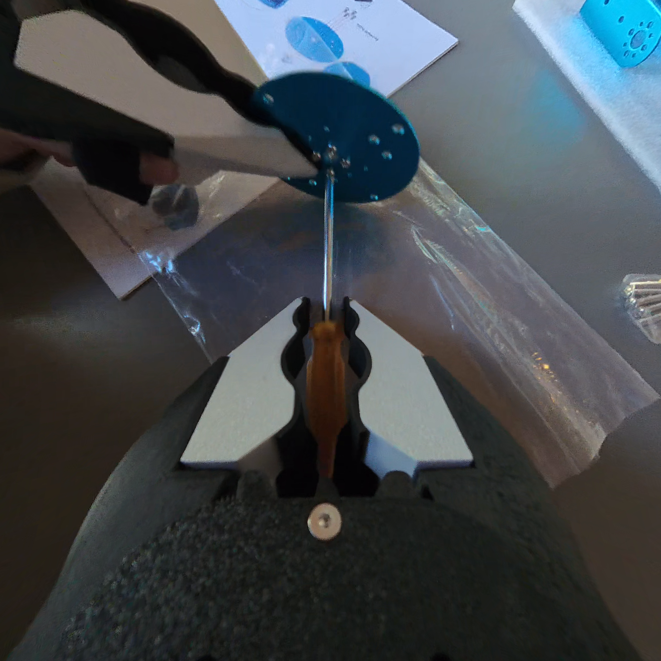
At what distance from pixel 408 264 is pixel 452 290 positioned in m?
0.028

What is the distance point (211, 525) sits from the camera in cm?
4.9

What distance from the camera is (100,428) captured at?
141mm

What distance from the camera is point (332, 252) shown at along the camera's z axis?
147 millimetres

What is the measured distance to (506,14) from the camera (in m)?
0.204

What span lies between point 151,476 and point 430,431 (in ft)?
0.214

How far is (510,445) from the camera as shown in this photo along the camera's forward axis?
0.218 feet

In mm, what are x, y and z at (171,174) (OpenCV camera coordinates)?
(-71, -69, 123)

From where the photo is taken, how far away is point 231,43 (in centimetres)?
10.6

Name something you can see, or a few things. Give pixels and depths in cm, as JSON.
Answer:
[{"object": "plastic bag", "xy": [429, 286], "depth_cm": 15.7}, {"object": "blue disc", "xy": [343, 139], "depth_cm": 11.6}, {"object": "screwdriver", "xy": [327, 246], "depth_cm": 14.5}]

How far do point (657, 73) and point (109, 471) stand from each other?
406mm

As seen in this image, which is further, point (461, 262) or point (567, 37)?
point (567, 37)

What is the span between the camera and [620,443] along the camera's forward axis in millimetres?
136

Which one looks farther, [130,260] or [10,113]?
[130,260]

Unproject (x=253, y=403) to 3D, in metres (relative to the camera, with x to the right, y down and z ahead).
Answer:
(-0.021, 0.020, 0.078)

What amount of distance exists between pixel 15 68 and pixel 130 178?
40 mm

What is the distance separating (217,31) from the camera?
0.104 m

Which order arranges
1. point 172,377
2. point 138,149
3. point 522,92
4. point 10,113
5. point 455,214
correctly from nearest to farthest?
point 10,113 < point 138,149 < point 172,377 < point 455,214 < point 522,92
